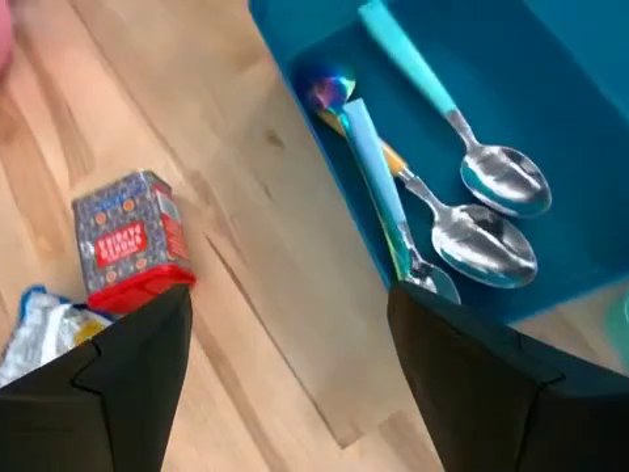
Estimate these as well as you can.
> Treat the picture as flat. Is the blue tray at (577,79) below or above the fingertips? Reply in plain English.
In the picture, the blue tray at (577,79) is above the fingertips.
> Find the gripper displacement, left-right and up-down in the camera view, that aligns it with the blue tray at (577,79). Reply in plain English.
Shift 189 millimetres right and 53 millimetres up.
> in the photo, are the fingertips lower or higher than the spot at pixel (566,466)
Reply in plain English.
In the photo, the fingertips appear higher than the spot at pixel (566,466).
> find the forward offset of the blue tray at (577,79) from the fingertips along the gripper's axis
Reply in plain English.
Roughly 190 millimetres ahead of the tips.
